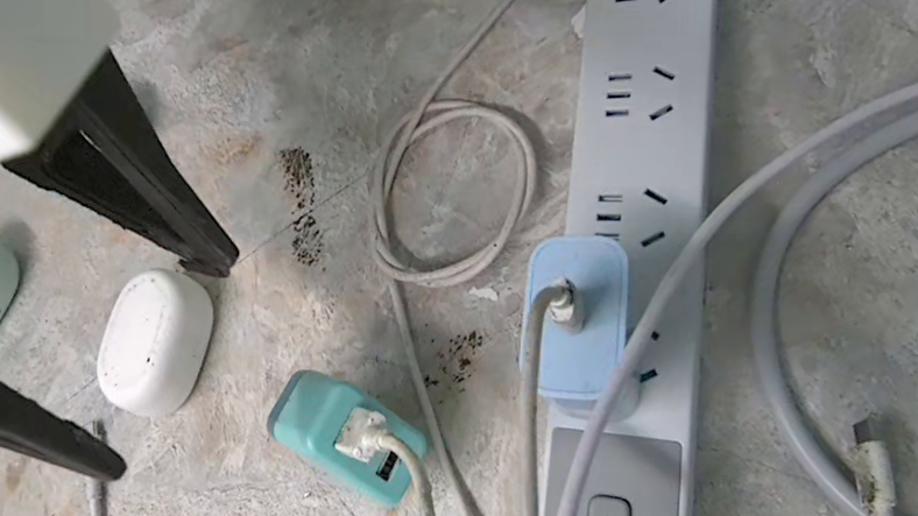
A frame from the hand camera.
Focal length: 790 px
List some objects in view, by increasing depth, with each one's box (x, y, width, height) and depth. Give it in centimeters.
- light blue charger: [522, 235, 114, 180], 21.4 cm
- teal charger: [268, 370, 160, 137], 28.3 cm

